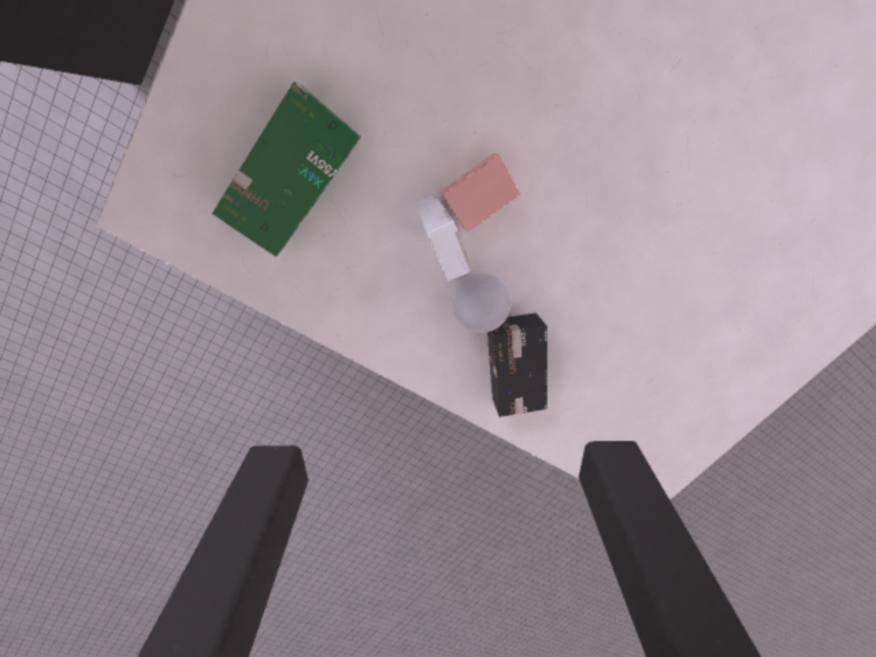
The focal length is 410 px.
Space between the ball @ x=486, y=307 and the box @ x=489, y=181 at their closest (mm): 39
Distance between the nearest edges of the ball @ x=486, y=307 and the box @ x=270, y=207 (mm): 143
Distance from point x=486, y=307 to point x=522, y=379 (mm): 107
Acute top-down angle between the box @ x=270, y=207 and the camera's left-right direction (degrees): 50
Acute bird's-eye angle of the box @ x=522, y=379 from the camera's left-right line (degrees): 83
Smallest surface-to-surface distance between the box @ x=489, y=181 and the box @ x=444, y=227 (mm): 5
